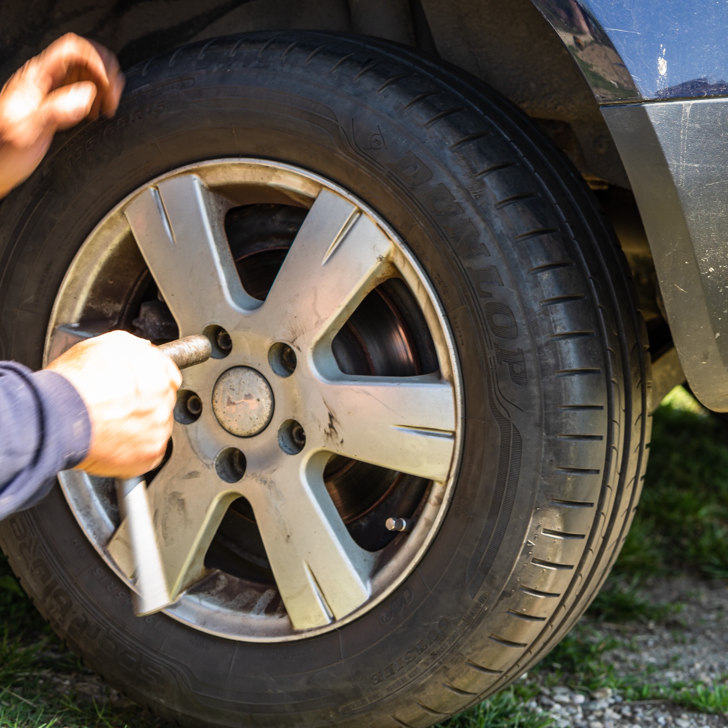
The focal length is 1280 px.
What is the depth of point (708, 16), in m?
0.929
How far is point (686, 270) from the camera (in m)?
0.965
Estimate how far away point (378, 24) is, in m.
1.189
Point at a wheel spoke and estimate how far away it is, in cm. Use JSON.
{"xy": [310, 547], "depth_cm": 110.4}
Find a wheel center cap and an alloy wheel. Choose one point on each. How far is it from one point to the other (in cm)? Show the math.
Wheel center cap: at (243, 402), depth ≈ 111.3 cm
Alloy wheel: at (274, 394), depth ≈ 110.3 cm
Offset in the image plane ≈ 2.8 cm
Depth offset = 111.3 - 110.3 = 1.0 cm
Distance = √(offset in the image plane² + depth offset²) = √(2.8² + 1.0²) = 3.0 cm
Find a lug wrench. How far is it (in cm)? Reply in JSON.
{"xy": [143, 511], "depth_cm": 104.2}
